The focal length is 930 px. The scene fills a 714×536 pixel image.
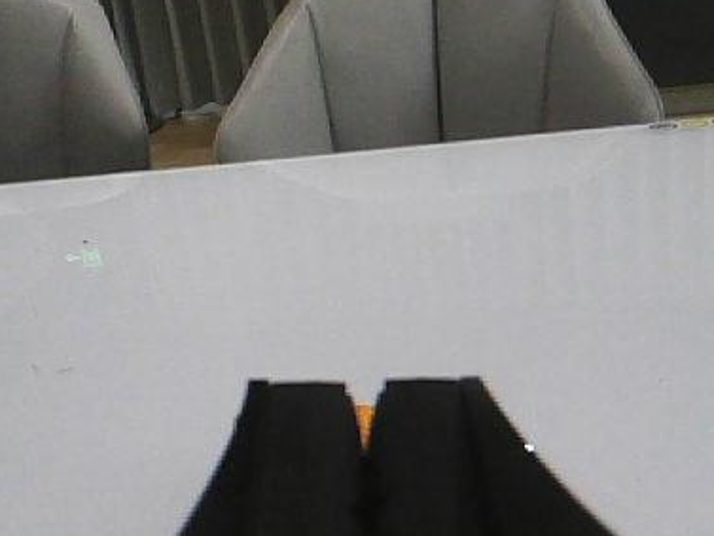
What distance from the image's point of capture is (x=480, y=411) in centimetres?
10.9

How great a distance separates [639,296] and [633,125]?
37.2cm

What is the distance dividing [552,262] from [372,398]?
7.69 inches

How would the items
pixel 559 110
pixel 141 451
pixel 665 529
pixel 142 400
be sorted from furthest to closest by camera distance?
pixel 559 110
pixel 142 400
pixel 141 451
pixel 665 529

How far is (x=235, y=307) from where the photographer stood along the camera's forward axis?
63.1 cm

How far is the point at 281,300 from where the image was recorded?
2.074 feet

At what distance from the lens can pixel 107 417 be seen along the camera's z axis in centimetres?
52.3

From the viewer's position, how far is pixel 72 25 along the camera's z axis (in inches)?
46.80

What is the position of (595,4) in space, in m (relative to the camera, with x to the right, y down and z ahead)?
(0.257, -0.283, 0.990)

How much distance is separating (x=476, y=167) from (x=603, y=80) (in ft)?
0.70

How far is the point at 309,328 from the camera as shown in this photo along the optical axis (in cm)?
59.0

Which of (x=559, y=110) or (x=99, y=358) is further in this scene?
(x=559, y=110)

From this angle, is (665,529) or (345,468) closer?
(345,468)

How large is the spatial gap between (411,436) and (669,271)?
53.7 cm

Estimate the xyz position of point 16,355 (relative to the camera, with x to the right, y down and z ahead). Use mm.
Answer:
(-218, 55, 604)

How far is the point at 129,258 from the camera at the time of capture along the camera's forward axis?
734 mm

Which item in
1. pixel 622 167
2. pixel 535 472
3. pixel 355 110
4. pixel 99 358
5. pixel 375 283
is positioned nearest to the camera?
pixel 535 472

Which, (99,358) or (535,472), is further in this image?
(99,358)

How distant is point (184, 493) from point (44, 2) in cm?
94.3

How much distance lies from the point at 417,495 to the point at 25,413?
483 mm

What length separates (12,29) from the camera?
3.970 feet

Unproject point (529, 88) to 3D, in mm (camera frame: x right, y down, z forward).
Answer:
(190, -198, 1019)

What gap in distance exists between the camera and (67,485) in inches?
18.49
